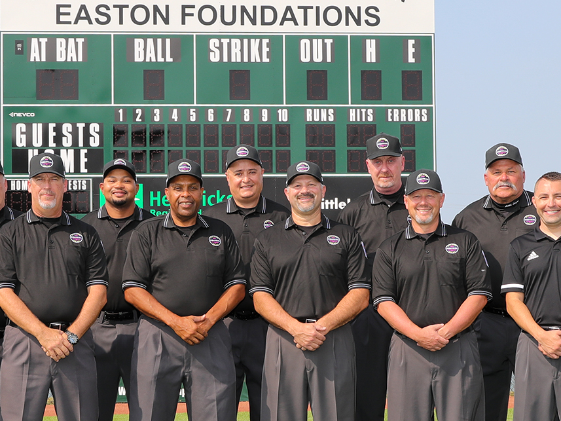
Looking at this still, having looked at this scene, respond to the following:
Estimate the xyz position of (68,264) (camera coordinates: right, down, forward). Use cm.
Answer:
(-113, 29, 519)

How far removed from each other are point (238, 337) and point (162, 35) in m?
9.44

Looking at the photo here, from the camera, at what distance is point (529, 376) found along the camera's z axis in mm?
5316

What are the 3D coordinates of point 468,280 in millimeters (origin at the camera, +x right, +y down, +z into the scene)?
(1010, 380, 5373)

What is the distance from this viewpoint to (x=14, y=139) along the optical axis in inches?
545

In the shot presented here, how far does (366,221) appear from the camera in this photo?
20.4 ft

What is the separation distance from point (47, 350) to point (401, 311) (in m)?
1.90

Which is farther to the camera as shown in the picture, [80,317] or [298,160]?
[298,160]

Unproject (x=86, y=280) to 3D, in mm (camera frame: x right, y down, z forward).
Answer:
(-1047, 378, 5248)

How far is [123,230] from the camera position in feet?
19.4

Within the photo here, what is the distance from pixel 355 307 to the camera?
536cm

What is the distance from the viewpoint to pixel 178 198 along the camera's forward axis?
17.7 ft

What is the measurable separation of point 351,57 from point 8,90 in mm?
5017

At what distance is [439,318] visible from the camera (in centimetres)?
534

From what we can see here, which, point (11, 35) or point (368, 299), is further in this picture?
point (11, 35)

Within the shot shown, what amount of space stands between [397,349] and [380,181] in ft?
4.12

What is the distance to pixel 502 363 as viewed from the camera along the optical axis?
5752mm

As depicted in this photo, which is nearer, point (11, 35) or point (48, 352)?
point (48, 352)

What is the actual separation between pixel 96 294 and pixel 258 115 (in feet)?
31.0

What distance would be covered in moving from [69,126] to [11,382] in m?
9.29

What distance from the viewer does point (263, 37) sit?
1462 cm
